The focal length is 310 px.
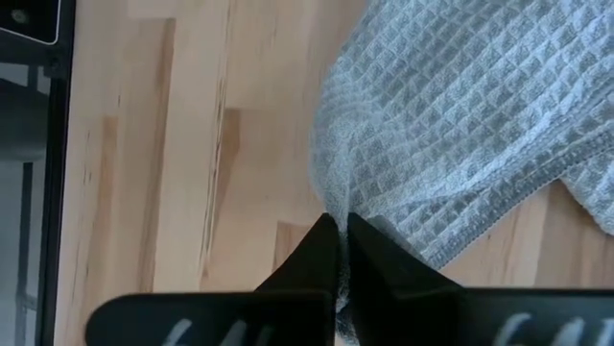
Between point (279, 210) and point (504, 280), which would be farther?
point (279, 210)

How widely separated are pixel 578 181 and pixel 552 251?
0.03m

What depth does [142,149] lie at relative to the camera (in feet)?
0.69

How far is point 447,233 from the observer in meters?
0.14

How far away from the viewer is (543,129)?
0.427 ft

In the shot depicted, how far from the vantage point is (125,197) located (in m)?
0.22

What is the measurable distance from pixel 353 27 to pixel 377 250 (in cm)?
13.1

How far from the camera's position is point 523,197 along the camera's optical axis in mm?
135

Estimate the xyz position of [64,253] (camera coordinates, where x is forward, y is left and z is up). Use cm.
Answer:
(23.8, 19.1, -6.1)

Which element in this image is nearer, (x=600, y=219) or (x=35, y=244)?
(x=600, y=219)

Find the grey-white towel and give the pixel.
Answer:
[330,196]

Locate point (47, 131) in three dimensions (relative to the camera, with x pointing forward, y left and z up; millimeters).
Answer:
(239, 205, 33)

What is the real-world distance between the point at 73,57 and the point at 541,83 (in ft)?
0.97

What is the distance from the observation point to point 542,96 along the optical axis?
0.423 feet

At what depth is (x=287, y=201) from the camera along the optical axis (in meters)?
0.18

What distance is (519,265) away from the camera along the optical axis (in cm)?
14.3

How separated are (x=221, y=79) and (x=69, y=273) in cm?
19.3

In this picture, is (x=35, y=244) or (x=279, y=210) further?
(x=35, y=244)
